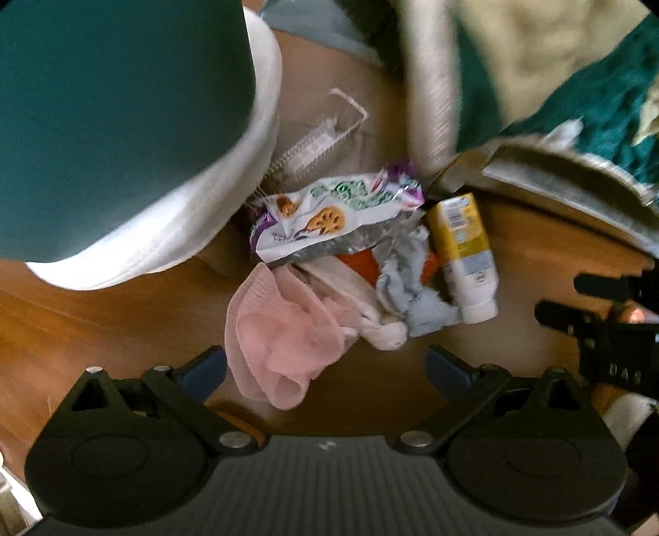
The distance between the camera and the wood floor near (103, 322) comes out to 31.0 centimeters.
Between the surface at (459, 427) and the surface at (132, 300), the lens is nearest to the surface at (459, 427).
Along the camera's viewing axis, the surface at (567, 289) is 32.9 centimeters out.
